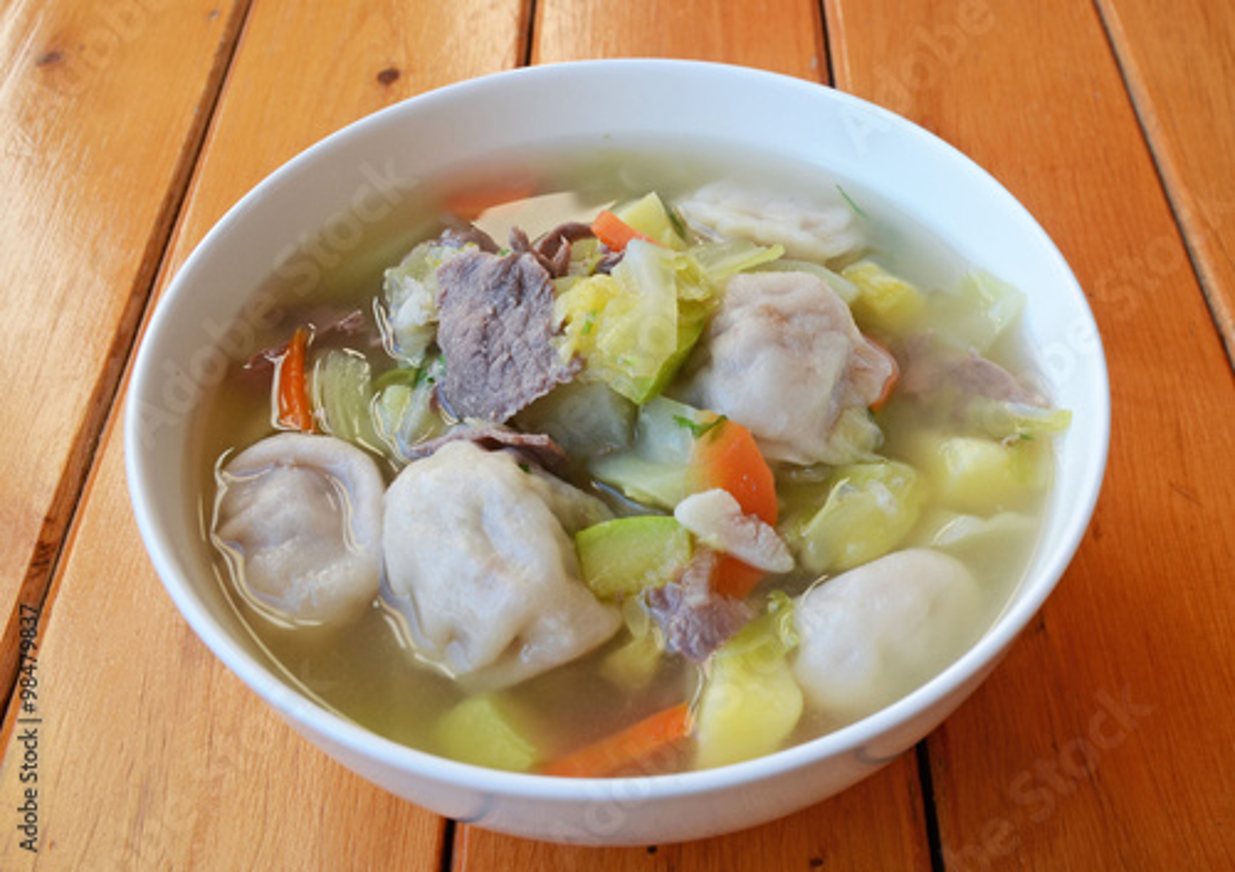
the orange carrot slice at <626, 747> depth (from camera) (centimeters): 29
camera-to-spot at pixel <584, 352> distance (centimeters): 30
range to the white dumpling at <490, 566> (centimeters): 29
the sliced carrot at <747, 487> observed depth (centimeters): 30
